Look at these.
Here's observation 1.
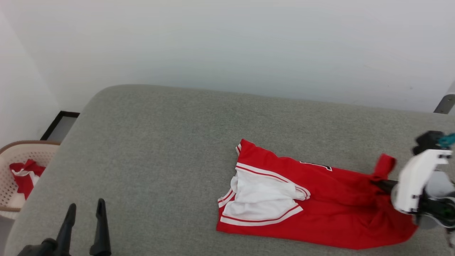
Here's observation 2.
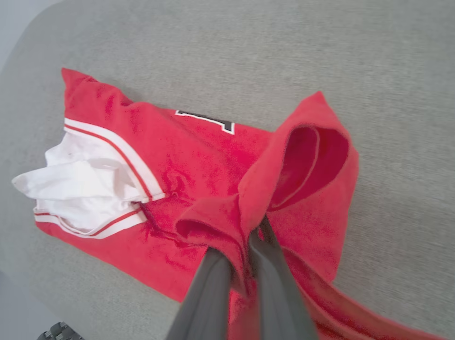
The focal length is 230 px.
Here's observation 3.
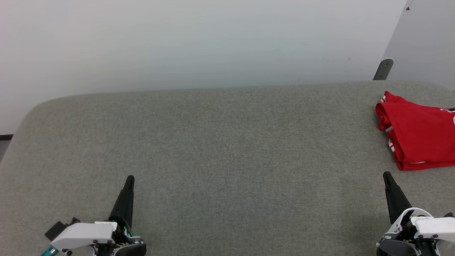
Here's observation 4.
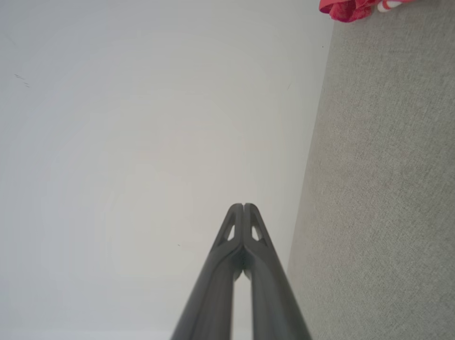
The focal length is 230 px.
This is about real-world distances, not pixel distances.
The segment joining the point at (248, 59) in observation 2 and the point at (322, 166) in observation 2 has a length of 161 mm.
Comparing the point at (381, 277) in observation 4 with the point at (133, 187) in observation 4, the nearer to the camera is the point at (381, 277) in observation 4.
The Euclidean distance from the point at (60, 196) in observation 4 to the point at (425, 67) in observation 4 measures 735 mm.
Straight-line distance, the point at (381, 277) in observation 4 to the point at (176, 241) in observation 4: 559 mm.
